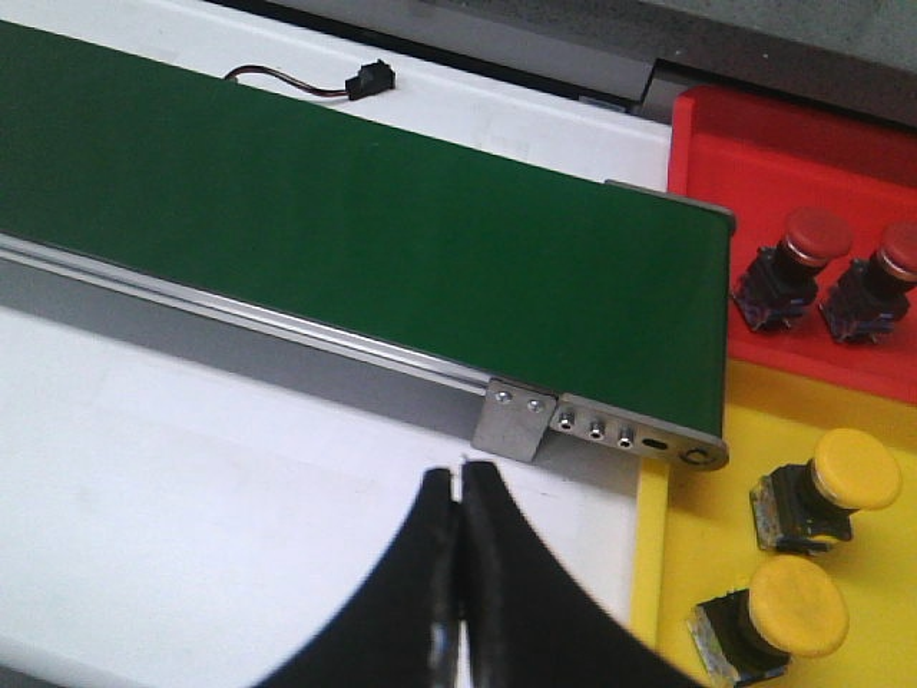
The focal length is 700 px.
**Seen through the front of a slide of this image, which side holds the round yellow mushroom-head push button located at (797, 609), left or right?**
right

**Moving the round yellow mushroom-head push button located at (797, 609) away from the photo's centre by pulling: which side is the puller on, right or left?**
right

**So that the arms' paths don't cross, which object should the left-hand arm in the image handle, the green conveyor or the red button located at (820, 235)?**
the green conveyor

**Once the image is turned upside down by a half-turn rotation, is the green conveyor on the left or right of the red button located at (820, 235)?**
right

